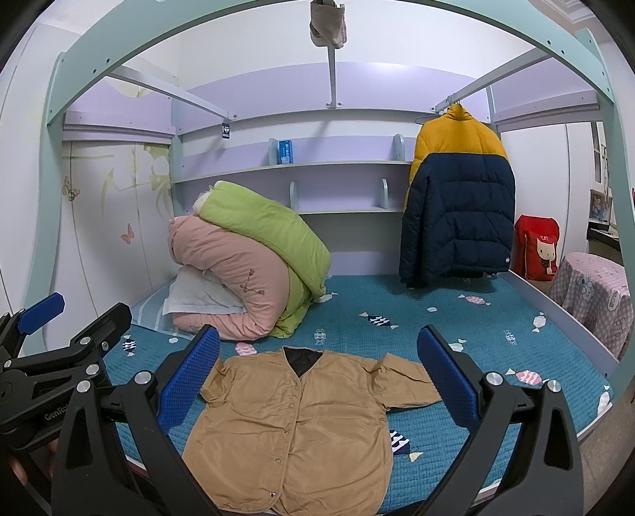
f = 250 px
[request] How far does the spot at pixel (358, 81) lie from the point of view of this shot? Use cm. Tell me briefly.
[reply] Close to 105.8 cm.
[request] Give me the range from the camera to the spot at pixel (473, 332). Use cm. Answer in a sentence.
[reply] I'd estimate 78.4 cm.
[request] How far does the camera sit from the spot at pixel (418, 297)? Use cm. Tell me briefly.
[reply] 110.1 cm.
